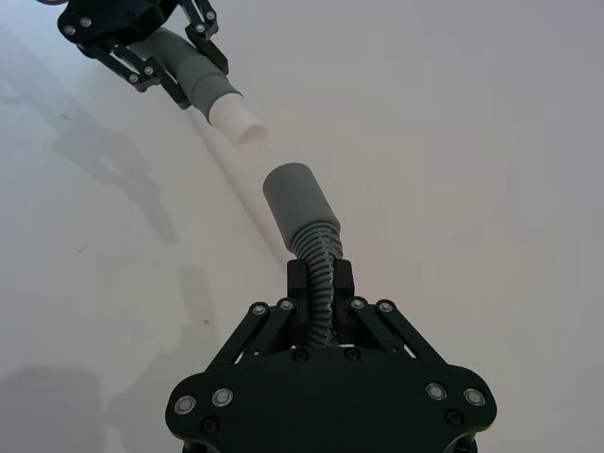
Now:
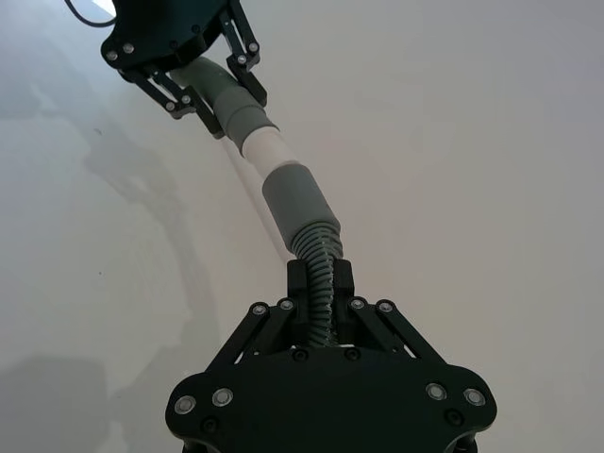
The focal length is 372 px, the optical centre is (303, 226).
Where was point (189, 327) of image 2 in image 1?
[173, 300]
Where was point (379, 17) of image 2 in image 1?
out of view
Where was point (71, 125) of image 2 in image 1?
[36, 111]
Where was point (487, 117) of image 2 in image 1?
[453, 80]
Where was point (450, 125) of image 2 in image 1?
[418, 91]
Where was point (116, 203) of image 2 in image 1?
[91, 186]
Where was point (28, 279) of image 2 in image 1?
[8, 264]
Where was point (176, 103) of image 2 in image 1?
[138, 75]
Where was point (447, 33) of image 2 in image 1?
out of view
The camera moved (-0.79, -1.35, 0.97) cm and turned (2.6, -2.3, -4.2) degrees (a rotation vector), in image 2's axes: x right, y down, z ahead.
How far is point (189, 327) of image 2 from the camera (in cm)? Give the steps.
Match in image 1: (173, 300)
Lens distortion: small
With the camera's turn undone = (173, 300) rotated by (-2.6, 2.3, 4.2) degrees = (183, 307)
Parallax in y = 307 - 327 = -20 px
Pixels from centre = 307 - 226 = 81 px
Depth = (focal length × move down - pixels from centre × move ahead) / parallax = (372 × (-1.35) - 81 × 0.97) / (-20) = (-502.2 - 78.57) / (-20) = -580.77 / (-20) = 29.0 cm
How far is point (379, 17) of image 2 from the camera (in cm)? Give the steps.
Match in image 1: out of view, so can't triangulate
Depth by eye ≈ 55.4 cm
